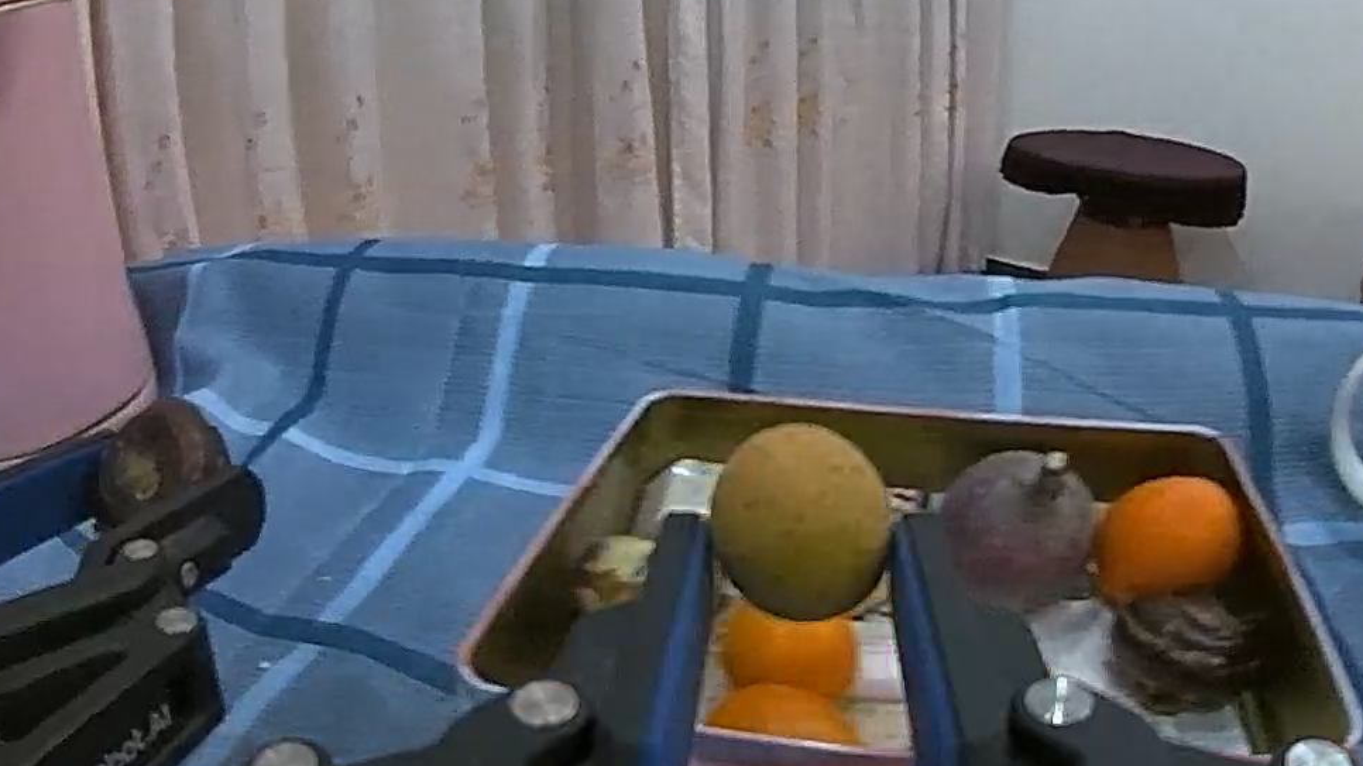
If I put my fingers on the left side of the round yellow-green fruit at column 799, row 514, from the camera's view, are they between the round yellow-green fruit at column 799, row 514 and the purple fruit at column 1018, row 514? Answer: no
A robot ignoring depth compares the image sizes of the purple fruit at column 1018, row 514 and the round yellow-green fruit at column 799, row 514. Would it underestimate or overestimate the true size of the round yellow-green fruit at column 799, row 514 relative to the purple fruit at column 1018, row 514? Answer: overestimate
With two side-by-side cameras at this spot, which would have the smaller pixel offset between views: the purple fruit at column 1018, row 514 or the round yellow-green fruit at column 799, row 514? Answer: the purple fruit
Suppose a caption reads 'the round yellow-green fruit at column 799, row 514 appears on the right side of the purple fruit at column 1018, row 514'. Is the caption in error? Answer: yes
